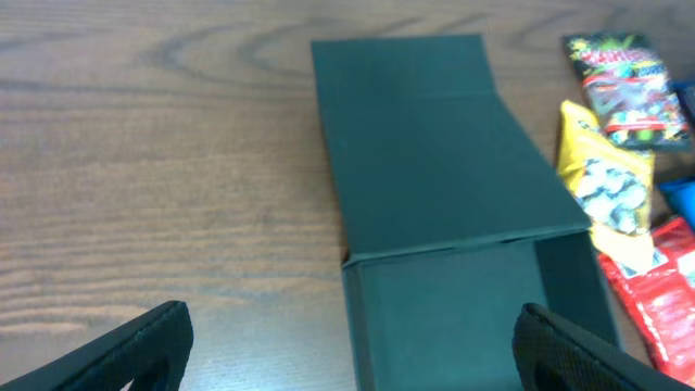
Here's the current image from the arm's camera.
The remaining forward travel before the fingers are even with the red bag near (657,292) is 190 mm.
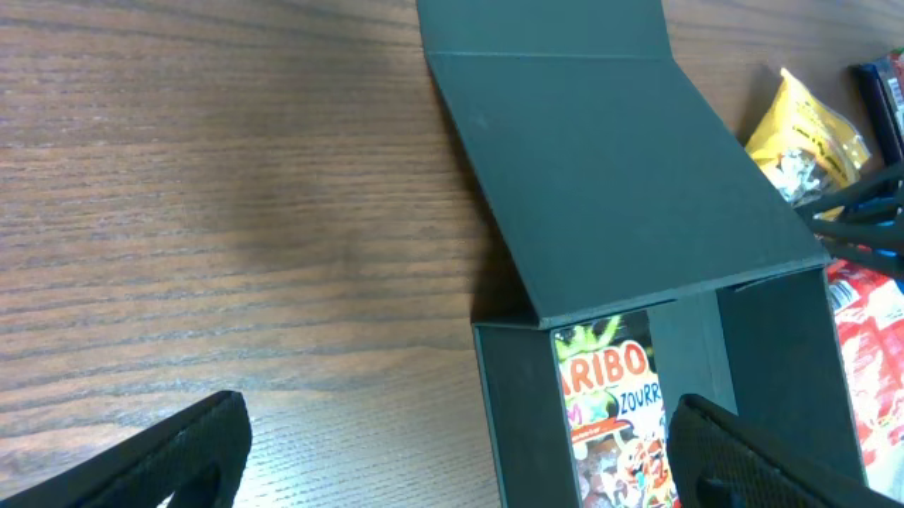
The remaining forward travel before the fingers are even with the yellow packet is 283 mm.
